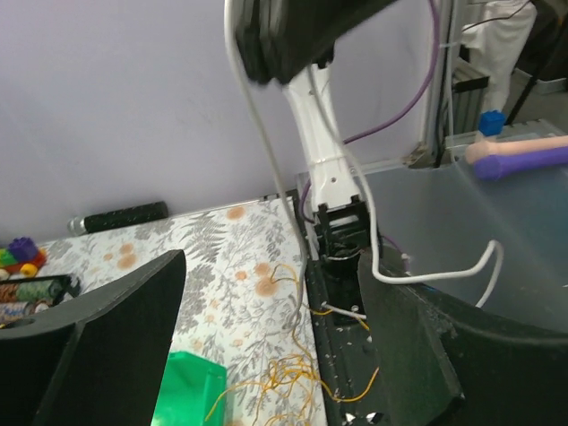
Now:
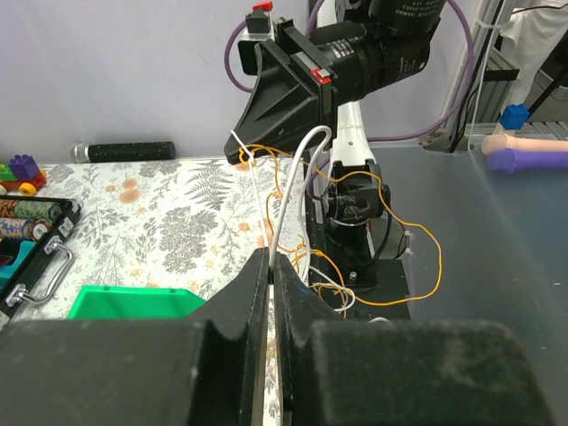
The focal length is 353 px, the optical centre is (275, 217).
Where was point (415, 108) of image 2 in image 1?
[392, 131]
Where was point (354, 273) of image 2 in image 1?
[356, 307]
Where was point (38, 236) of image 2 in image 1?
hidden
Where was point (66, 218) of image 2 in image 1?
[66, 293]
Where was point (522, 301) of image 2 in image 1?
[535, 310]
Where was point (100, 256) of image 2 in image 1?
hidden
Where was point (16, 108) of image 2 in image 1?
[12, 193]
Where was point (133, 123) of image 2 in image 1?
[124, 189]
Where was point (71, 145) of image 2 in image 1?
[67, 220]
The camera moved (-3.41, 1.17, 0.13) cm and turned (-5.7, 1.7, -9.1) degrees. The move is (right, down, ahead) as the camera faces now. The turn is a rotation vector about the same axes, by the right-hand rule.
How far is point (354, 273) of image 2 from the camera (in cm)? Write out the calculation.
Match in image 1: (356, 307)
Lens distortion: small
Corrected for the turn = (356, 307) rotated by (5.7, -1.7, 9.1) degrees = (331, 281)
Parallax in x = 331 − 354 = -23 px
Pixels from centre = 331 − 275 = 56 px
Depth = (focal length × move right − pixels from centre × move ahead) ÷ parallax = (353 × (-3.41) − 56 × 0.13) ÷ (-23) = (-1203.73 − 7.28) ÷ (-23) = -1211.01 ÷ (-23) = 52.7 cm
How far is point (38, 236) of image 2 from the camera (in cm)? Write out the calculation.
Match in image 1: hidden, so can't triangulate
Depth by eye ≈ 58.8 cm
